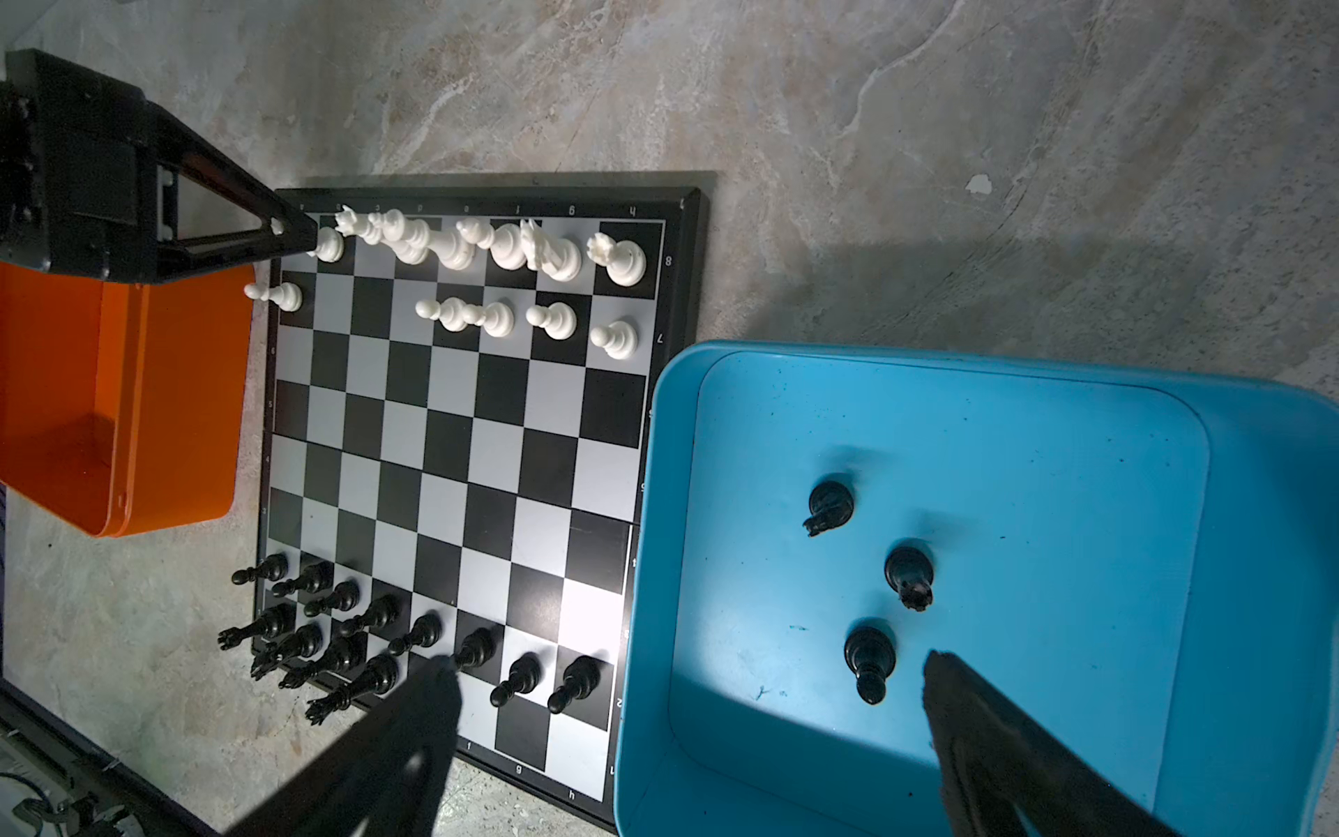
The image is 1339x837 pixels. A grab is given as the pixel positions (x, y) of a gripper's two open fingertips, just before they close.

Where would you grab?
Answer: [[529, 277], [593, 258]]

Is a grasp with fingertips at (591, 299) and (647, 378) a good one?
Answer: Yes

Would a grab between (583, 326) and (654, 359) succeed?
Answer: Yes

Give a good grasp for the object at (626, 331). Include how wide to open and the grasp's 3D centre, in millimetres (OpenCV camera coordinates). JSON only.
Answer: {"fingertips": [[582, 330], [657, 354]], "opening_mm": 38, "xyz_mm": [-30, -29, 209]}

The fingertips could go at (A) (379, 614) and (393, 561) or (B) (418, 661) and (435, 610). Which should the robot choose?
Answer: B

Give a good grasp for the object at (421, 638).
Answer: [[399, 659], [452, 602]]

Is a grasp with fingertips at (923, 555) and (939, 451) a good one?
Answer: No

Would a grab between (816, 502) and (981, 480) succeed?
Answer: No

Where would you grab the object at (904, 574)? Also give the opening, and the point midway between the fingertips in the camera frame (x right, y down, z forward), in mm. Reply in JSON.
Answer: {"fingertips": [[900, 528], [917, 618]], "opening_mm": 33, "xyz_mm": [87, 59, 186]}

